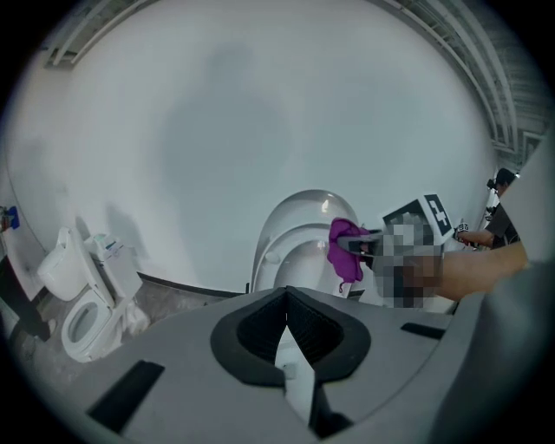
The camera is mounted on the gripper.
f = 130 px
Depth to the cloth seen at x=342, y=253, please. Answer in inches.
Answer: ~10.0 inches
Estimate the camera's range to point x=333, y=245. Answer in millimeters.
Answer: ~271 millimeters
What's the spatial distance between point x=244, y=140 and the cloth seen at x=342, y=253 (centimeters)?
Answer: ~66.2 centimeters
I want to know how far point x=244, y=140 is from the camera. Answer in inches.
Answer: ~23.3 inches
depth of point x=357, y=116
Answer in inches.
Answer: ~21.7 inches
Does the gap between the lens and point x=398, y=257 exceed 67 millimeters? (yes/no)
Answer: yes
